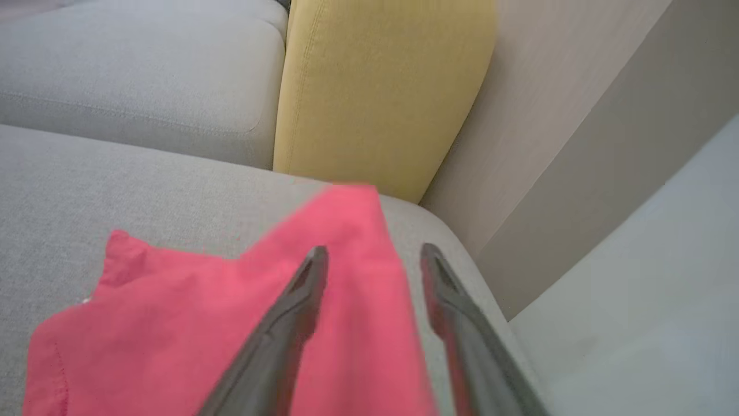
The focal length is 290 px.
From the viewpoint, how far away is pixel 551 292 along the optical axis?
0.592 metres

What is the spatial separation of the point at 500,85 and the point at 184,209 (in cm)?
49.2

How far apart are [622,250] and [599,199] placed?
0.130 meters

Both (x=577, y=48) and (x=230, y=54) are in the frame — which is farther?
(x=230, y=54)

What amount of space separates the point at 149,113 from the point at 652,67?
696mm

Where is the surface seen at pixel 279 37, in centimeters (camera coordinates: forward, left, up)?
(117.4, 37.6, 81.2)

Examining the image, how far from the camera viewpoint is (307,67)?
409 millimetres

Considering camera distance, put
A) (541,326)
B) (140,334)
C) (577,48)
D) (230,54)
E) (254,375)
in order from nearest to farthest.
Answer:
(254,375) → (140,334) → (577,48) → (541,326) → (230,54)

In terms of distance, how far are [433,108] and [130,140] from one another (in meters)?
0.495

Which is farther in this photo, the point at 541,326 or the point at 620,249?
the point at 541,326

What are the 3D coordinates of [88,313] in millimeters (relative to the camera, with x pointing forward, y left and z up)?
(153, 158, -46)

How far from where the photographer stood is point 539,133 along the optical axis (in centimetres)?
38.8

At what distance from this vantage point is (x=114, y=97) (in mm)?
440

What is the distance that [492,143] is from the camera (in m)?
0.469

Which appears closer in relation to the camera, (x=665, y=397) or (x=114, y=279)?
(x=114, y=279)

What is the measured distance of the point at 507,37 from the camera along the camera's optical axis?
46.4 cm

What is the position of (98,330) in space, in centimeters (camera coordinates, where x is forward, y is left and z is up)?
(15.0, 14.9, -5.4)

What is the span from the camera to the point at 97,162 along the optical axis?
0.287 metres

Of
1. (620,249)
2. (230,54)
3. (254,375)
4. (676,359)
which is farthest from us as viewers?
(230,54)

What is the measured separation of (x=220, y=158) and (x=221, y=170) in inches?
7.28

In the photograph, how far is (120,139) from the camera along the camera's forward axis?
0.446m

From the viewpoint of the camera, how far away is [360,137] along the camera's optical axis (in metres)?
0.474

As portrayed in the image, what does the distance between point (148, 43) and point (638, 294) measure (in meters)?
1.056
